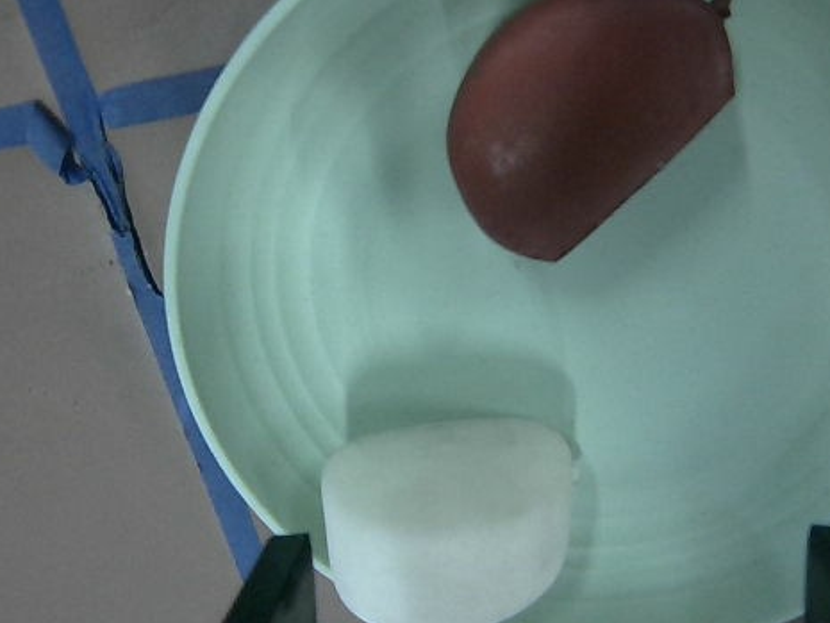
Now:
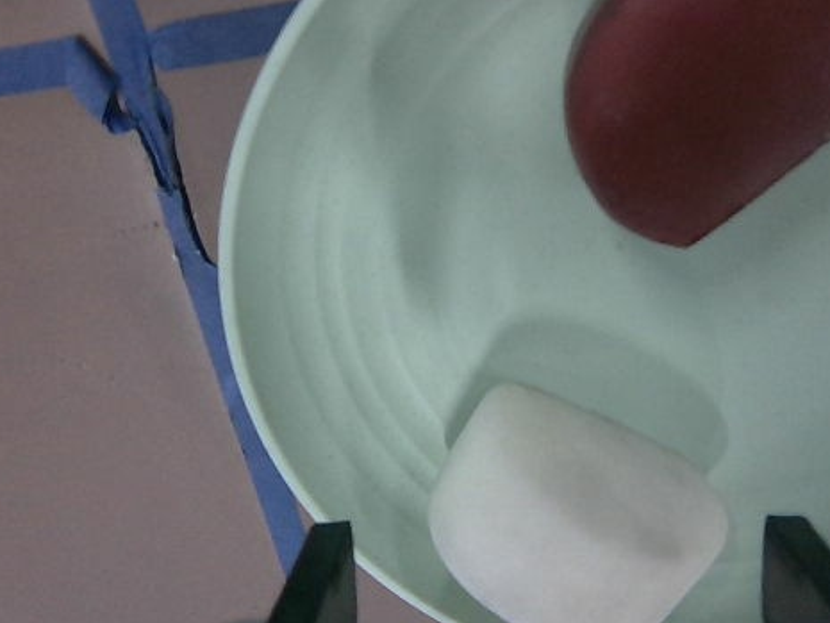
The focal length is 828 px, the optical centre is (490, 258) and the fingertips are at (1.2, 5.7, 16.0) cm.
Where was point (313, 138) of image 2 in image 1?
[243, 182]
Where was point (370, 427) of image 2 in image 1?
[310, 436]
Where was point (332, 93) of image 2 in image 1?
[258, 143]
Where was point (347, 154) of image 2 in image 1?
[274, 195]
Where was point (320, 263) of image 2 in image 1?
[256, 291]
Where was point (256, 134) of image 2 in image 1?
[192, 181]
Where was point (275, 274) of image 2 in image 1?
[216, 301]
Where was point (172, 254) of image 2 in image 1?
[126, 289]
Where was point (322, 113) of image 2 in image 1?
[250, 160]
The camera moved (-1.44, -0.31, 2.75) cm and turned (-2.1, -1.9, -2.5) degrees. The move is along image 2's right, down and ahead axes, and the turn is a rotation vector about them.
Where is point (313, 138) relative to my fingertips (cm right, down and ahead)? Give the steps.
In image 1: (243, 182)
Lens distortion: small
Corrected for the turn = (243, 182) rotated by (2.1, 1.9, 2.5) degrees = (276, 142)
Parallax in x = 276 - 313 = -37 px
Pixels from centre = 276 - 490 = -214 px
Depth = (focal length * move right - pixels from centre * move ahead) / parallax = (828 * (-1.44) - (-214) * 2.75) / (-37) = (-1192.32 - (-588.5)) / (-37) = -603.82 / (-37) = 16.3 cm
Right of the camera = (x - centre x) * depth / focal length = (313 - 490) * 16.3 / 828 = -3.5 cm
Down from the camera = (y - centre y) * depth / focal length = (138 - 258) * 16.3 / 828 = -2.4 cm
Offset = (right, down, depth) - fingertips = (-3.5, -2.4, 16.3) - (1.2, 5.7, 16.0) = (-4.7, -8.1, 0.3) cm
Between the fingers? no
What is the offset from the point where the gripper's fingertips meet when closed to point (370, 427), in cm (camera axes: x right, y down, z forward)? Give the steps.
In image 1: (310, 436)
Lens distortion: small
Corrected for the turn = (310, 436) rotated by (2.1, 1.9, 2.5) degrees = (333, 396)
Parallax in x = 333 - 370 = -37 px
Pixels from centre = 333 - 490 = -157 px
Depth = (focal length * move right - pixels from centre * move ahead) / parallax = (828 * (-1.44) - (-157) * 2.75) / (-37) = (-1192.32 - (-431.75)) / (-37) = -760.57 / (-37) = 20.6 cm
Right of the camera = (x - centre x) * depth / focal length = (370 - 490) * 20.6 / 828 = -3.0 cm
Down from the camera = (y - centre y) * depth / focal length = (427 - 258) * 20.6 / 828 = 4.2 cm
Offset = (right, down, depth) - fingertips = (-3.0, 4.2, 20.6) - (1.2, 5.7, 16.0) = (-4.2, -1.5, 4.6) cm
Between the fingers? no
